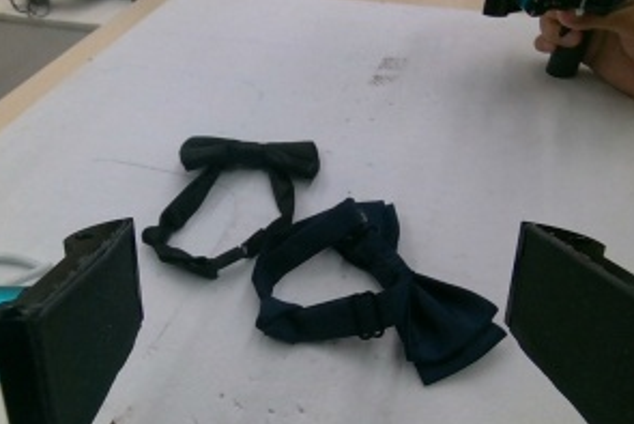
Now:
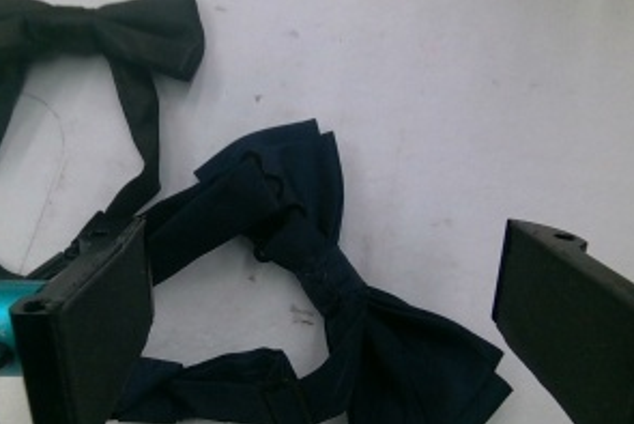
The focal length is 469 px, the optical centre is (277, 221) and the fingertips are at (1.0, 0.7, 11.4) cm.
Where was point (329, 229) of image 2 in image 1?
[391, 241]
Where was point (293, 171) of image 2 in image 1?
[369, 215]
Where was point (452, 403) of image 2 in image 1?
[465, 330]
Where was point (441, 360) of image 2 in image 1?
[459, 311]
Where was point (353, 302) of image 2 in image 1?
[405, 274]
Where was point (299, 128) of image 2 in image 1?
[373, 202]
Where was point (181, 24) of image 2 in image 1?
[308, 155]
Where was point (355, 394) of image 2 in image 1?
[407, 324]
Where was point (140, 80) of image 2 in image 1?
[283, 179]
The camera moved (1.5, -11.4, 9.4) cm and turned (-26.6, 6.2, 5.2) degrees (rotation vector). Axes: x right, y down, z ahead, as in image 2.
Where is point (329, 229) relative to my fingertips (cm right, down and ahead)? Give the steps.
Same point in image 1: (391, 241)
Lens distortion: small
With the camera's turn undone = (391, 241) rotated by (26.6, -6.2, -5.2) degrees = (337, 3)
Parallax in y = 3 - 229 = -226 px
Pixels from centre = 3 - 221 = -218 px
Depth = (focal length * move down - pixels from centre * move ahead) / parallax = (469 * (-11.4) - (-218) * 9.4) / (-226) = (-5346.6 - (-2049.2)) / (-226) = -3297.4 / (-226) = 14.6 cm
Right of the camera = (x - centre x) * depth / focal length = (329 - 277) * 14.6 / 469 = 1.6 cm
Down from the camera = (y - centre y) * depth / focal length = (229 - 221) * 14.6 / 469 = 0.2 cm
From the fingertips = (right, down, depth) - fingertips = (1.6, 0.2, 14.6) - (1.0, 0.7, 11.4) = (0.6, -0.5, 3.2) cm
Between the fingers? no
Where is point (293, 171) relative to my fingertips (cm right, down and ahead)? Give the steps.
Same point in image 1: (369, 215)
Lens distortion: small
With the camera's turn undone = (369, 215) rotated by (26.6, -6.2, -5.2) degrees = (313, -27)
Parallax in y = -27 - 171 = -198 px
Pixels from centre = -27 - 221 = -248 px
Depth = (focal length * move down - pixels from centre * move ahead) / parallax = (469 * (-11.4) - (-248) * 9.4) / (-198) = (-5346.6 - (-2331.2)) / (-198) = -3015.4 / (-198) = 15.2 cm
Right of the camera = (x - centre x) * depth / focal length = (293 - 277) * 15.2 / 469 = 0.5 cm
Down from the camera = (y - centre y) * depth / focal length = (171 - 221) * 15.2 / 469 = -1.6 cm
From the fingertips = (right, down, depth) - fingertips = (0.5, -1.6, 15.2) - (1.0, 0.7, 11.4) = (-0.5, -2.3, 3.8) cm
Between the fingers? no
